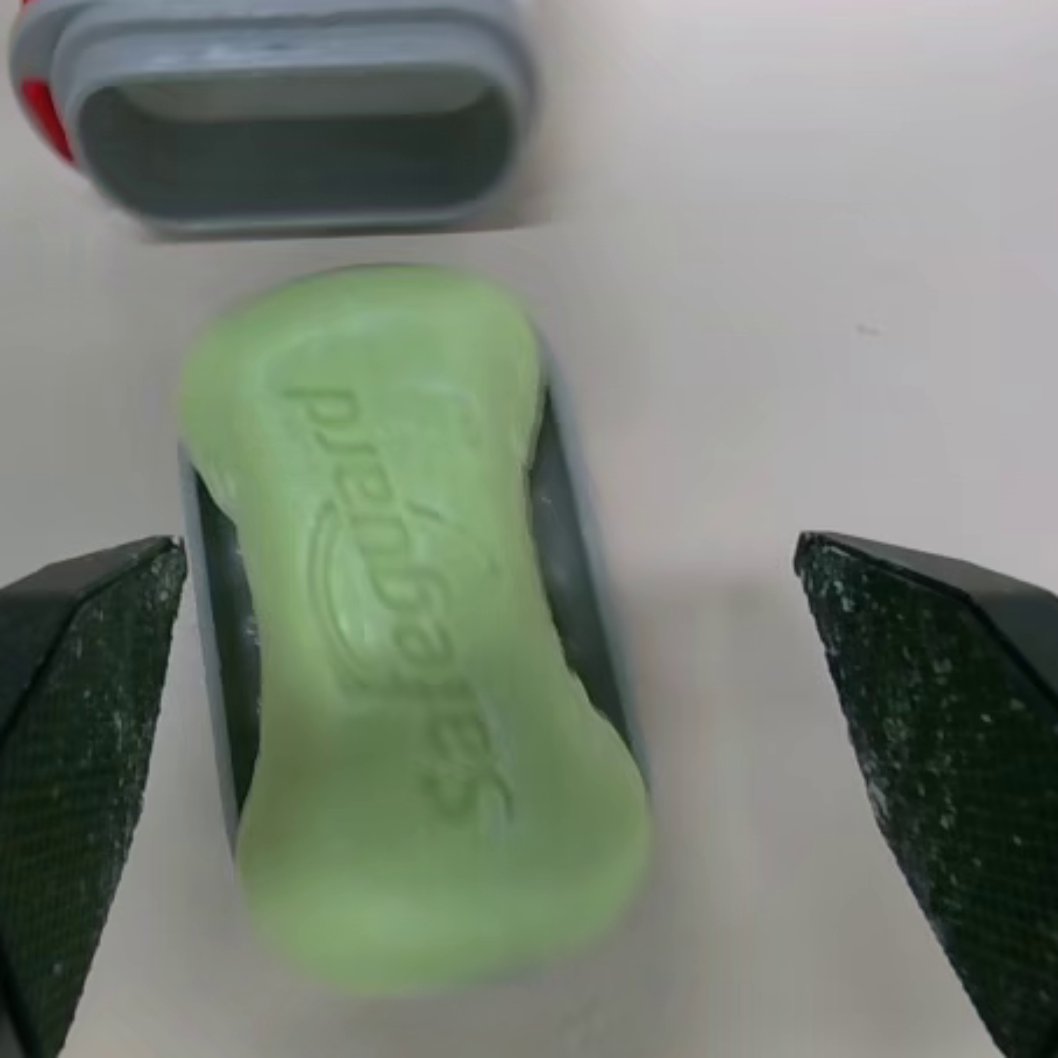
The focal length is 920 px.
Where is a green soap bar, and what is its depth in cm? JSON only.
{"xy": [416, 638], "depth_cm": 10.0}
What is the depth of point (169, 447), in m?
0.13
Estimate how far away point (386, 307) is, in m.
0.11
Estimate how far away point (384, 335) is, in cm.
11.0
